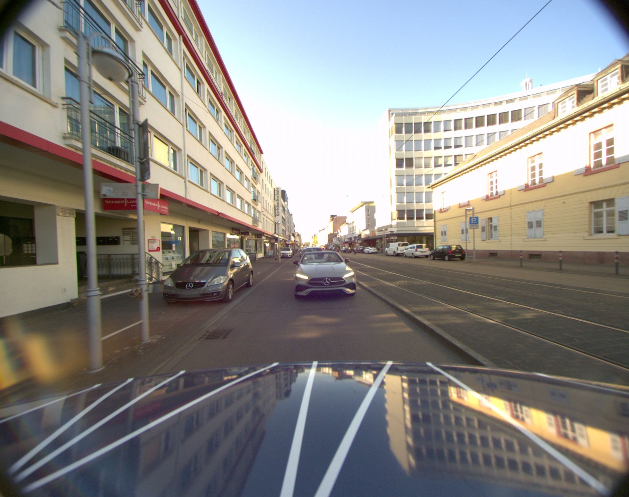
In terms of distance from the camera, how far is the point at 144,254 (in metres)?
8.65

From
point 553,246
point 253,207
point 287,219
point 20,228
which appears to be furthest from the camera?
point 287,219

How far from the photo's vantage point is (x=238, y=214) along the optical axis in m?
21.0

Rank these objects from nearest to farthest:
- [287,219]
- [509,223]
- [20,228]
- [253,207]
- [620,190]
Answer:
1. [20,228]
2. [620,190]
3. [509,223]
4. [253,207]
5. [287,219]

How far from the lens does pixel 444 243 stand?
87.4ft

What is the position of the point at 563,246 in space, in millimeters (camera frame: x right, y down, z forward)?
(16071, -294, 14349)

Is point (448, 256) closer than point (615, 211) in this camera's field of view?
No

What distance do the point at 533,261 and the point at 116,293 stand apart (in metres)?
24.0

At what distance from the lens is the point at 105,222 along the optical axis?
8498 mm

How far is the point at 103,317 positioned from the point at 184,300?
2044 millimetres

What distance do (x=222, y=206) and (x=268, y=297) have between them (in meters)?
12.0

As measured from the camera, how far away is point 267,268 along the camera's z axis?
17.9 metres

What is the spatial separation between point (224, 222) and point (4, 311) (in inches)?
411

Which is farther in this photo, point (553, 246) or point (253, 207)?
point (253, 207)

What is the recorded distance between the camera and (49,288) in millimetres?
5453

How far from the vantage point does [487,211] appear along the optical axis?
2019 cm

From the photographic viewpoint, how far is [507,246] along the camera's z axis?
18.4 meters

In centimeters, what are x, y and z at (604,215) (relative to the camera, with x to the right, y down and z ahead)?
(1631, -197, 1247)

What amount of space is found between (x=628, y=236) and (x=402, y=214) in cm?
3030

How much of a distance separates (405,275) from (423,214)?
34.9m

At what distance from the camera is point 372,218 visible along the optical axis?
61.2m

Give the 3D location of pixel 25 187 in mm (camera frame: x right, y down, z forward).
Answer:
(-6579, -1440, 5008)

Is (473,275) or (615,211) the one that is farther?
(615,211)
